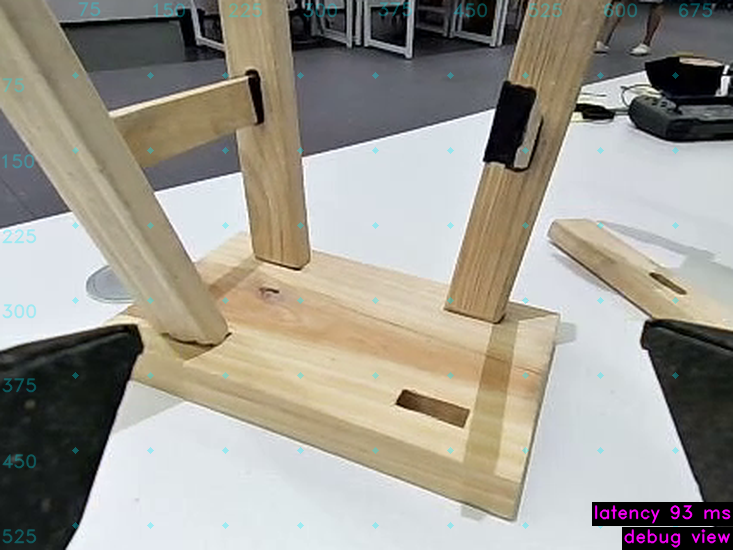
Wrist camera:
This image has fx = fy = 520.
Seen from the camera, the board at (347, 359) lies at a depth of 26.5 cm.
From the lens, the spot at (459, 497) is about 21.6 cm away.
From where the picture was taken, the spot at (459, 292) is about 29.4 cm away.
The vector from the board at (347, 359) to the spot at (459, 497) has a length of 8.8 cm.
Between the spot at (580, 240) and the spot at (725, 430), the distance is 35.2 cm.
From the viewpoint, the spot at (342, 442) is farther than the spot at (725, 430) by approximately 16.8 cm.
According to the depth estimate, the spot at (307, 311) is 30.4 cm from the camera.
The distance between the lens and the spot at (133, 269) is 24.4 cm.
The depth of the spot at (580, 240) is 39.6 cm.
